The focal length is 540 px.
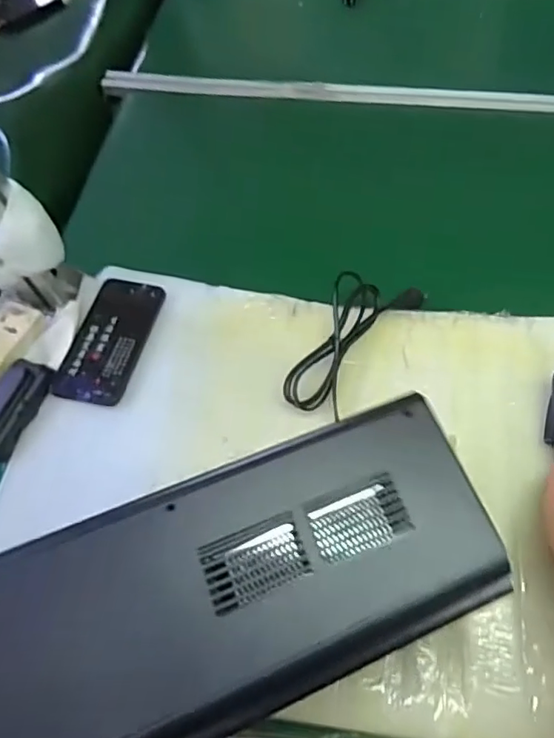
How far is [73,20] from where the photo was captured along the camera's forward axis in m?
1.03

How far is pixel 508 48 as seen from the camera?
1.10m

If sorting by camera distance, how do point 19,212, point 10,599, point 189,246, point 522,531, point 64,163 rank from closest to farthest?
point 10,599, point 522,531, point 19,212, point 189,246, point 64,163

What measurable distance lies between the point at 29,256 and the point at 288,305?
273 mm

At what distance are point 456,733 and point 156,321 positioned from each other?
1.642 feet

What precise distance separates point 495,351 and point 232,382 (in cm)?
29.8

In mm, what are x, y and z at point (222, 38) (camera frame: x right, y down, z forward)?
(-106, -705, 1159)

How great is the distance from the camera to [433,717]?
17.46 inches

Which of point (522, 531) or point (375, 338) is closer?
point (522, 531)

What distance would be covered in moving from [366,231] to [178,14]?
0.66m

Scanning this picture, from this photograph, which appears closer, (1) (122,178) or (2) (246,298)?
(2) (246,298)

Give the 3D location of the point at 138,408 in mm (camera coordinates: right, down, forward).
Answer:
(-141, 40, 608)

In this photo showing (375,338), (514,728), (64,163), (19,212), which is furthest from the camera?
(64,163)

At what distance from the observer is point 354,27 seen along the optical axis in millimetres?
1133

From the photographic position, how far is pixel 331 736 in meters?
0.45

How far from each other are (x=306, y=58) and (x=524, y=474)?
1048 mm

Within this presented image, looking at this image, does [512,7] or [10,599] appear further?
[512,7]

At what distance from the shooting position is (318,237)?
2.691ft

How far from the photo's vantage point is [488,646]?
1.506 ft

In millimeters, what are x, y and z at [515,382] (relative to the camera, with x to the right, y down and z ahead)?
(265, 14, 566)

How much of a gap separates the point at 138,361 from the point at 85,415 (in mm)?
78

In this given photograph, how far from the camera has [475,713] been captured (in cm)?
44.1

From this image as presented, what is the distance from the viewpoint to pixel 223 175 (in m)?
0.78
